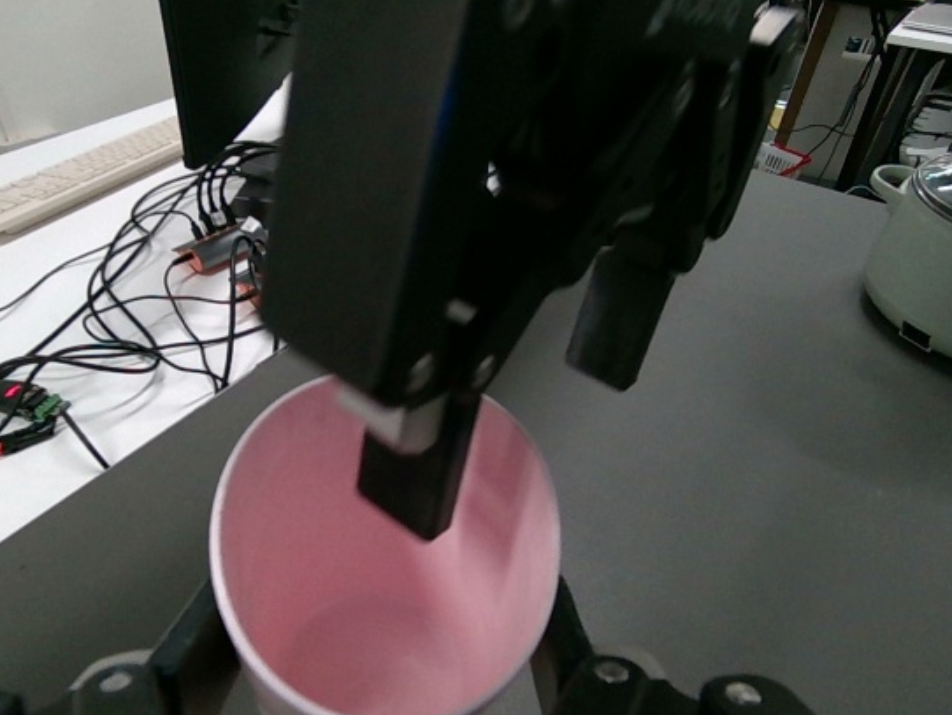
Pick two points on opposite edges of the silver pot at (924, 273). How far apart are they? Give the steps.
Actual span ≈ 19.2 cm
Edge pixels: (924, 164), (924, 348)
Span in pixels = 348 - 164 = 184 px
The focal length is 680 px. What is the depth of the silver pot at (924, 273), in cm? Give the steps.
Distance = focal length · actual span / span in pixels = 680 · 19.2 / 184 = 71.0 cm
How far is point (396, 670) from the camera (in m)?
0.187
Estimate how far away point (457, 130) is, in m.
0.094
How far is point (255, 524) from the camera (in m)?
0.151
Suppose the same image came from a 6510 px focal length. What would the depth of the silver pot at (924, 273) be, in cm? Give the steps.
Distance = focal length · actual span / span in pixels = 6510 · 19.2 / 184 = 679.3 cm
